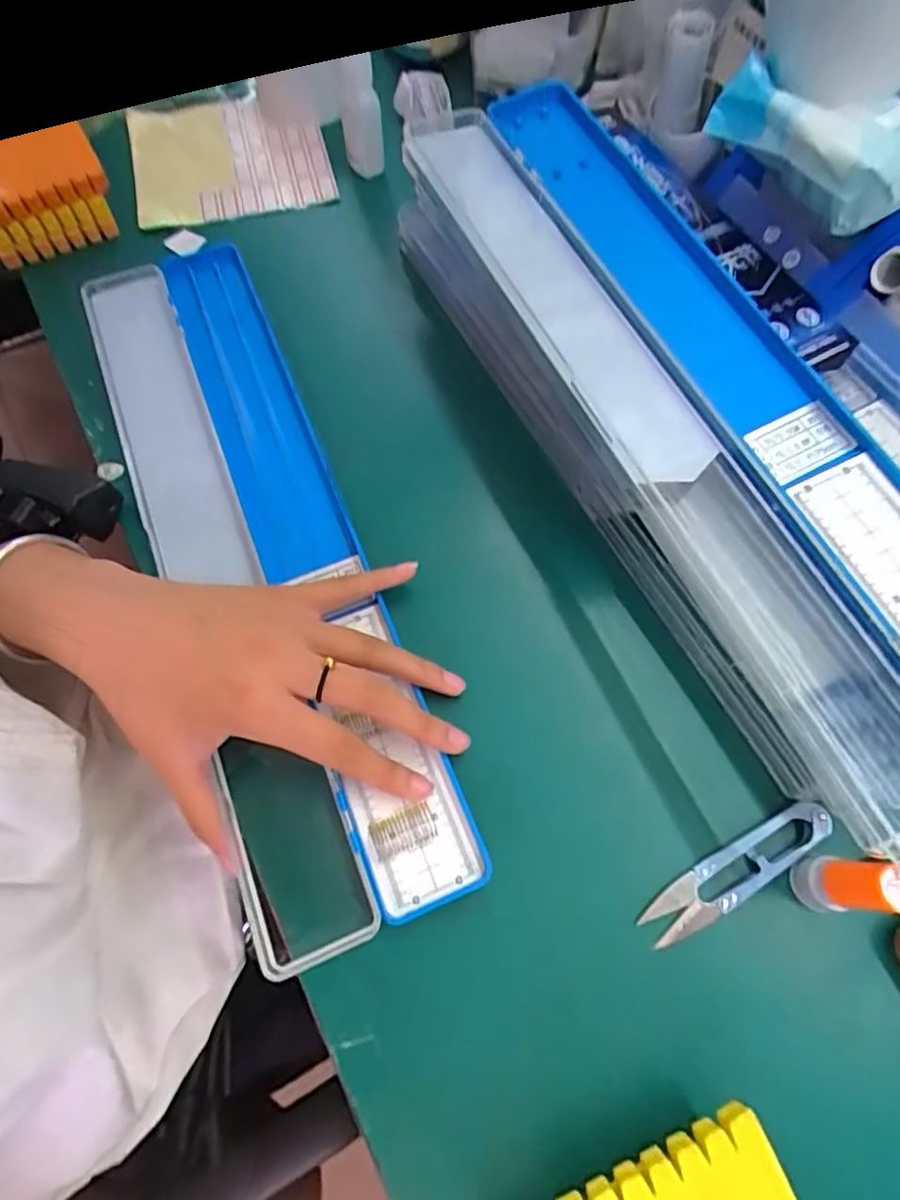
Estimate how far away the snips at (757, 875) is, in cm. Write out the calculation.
Endpoints: (642, 925), (822, 806)
True span ≈ 10.0 cm
Apparent span = √((822 - 642)² + (925 - 806)²) = 216 px
Focal length ≈ 610 px
Distance = focal length · true span / apparent span = 610 · 10.0 / 216 = 28.2 cm
